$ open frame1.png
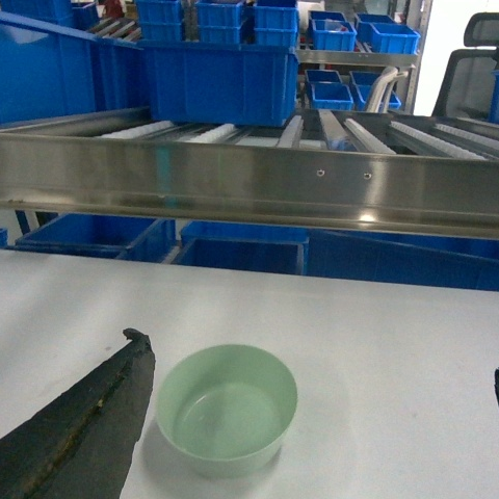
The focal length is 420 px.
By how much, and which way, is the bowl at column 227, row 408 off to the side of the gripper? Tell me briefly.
It comes to 2.9 inches left.

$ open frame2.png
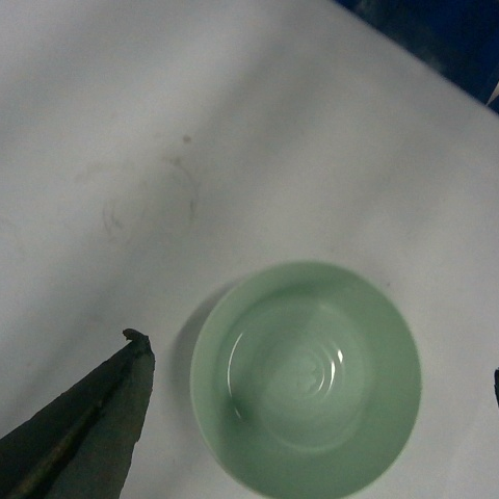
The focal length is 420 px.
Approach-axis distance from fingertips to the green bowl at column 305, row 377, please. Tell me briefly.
4.2 inches along the approach axis.

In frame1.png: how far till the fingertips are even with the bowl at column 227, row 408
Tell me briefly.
7.4 inches more.

